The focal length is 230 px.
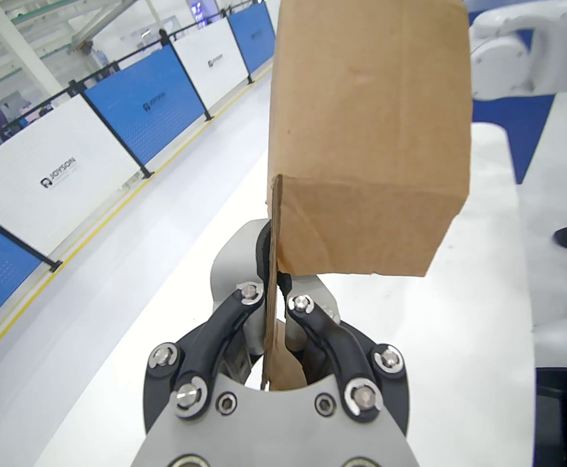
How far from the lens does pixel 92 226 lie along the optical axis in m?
2.199

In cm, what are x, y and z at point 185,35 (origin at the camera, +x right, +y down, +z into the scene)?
(-125.8, -256.4, 288.8)

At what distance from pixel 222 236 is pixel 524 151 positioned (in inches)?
51.27

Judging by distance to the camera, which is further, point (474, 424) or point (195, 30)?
point (195, 30)

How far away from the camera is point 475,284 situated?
304mm

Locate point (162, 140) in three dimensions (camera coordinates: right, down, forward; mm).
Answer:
(-1475, -1143, 2770)

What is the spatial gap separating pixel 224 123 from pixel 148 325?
317.9cm

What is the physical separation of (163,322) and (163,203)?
195.8 cm

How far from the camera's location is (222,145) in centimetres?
256.7

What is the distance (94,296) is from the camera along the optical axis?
1521 millimetres

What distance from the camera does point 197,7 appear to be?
4414 millimetres

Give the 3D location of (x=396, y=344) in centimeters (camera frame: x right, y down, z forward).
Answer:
(14.1, 13.8, 28.6)

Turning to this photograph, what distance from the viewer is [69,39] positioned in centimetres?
366.6

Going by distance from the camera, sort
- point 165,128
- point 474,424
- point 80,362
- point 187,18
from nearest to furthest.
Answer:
point 474,424
point 80,362
point 165,128
point 187,18

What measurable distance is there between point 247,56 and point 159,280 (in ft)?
12.924

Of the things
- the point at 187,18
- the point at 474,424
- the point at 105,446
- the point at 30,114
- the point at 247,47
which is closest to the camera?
the point at 474,424

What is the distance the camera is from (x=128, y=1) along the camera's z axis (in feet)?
12.690

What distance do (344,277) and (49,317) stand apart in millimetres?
2207

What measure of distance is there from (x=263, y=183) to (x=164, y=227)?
4.934 ft

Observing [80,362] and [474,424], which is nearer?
[474,424]

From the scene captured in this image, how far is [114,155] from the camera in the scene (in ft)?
7.645

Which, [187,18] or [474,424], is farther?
[187,18]

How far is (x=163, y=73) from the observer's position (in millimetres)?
2723
